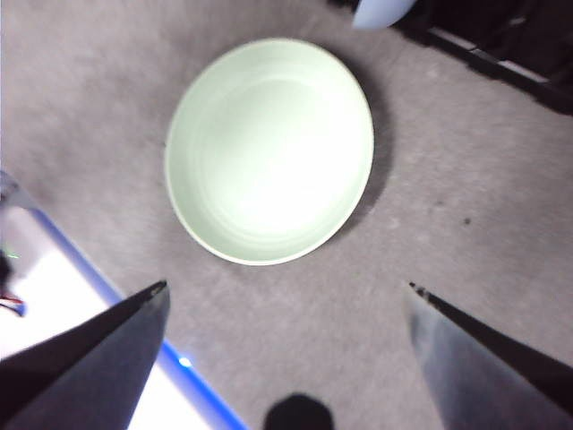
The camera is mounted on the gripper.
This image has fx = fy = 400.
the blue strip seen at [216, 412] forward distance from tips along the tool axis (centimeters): 16.8
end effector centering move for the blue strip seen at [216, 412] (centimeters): left: 7.1, down: 23.5
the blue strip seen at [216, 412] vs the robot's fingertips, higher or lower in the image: lower
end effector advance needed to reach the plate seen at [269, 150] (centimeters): 25.5
